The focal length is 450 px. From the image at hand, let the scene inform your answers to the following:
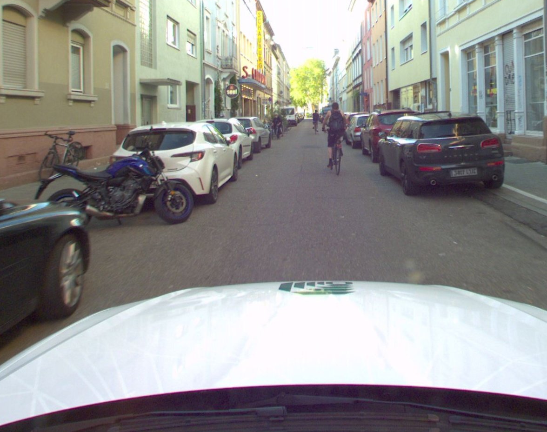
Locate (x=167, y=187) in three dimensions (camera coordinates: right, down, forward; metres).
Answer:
(-1.54, -0.45, 6.84)

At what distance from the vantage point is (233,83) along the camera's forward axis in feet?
111

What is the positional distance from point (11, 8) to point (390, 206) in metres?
8.77

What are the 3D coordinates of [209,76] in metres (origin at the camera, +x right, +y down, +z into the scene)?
(-3.92, -8.38, 26.86)

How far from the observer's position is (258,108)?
52.7 m

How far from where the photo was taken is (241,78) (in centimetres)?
3831

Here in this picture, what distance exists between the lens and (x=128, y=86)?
49.7ft

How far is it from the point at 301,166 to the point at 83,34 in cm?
701

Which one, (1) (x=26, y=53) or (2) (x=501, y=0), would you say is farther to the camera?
(2) (x=501, y=0)

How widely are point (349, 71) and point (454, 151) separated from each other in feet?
195

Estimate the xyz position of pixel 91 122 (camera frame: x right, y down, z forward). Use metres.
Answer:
(-5.08, -2.63, 12.86)

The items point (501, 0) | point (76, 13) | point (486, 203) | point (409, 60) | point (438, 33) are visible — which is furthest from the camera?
point (409, 60)

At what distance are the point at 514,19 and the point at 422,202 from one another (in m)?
7.50

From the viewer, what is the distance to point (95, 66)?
41.9 feet

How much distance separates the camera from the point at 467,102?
635 inches

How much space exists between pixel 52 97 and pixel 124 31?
4.87 metres

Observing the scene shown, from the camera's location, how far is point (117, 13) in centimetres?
1407

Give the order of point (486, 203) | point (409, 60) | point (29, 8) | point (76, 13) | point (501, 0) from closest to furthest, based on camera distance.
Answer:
point (486, 203)
point (29, 8)
point (76, 13)
point (501, 0)
point (409, 60)

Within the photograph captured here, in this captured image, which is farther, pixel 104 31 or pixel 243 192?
pixel 104 31

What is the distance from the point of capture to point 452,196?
8.02m

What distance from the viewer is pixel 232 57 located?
30017 millimetres

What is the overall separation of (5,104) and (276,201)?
5976 mm

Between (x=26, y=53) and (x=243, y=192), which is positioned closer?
(x=243, y=192)
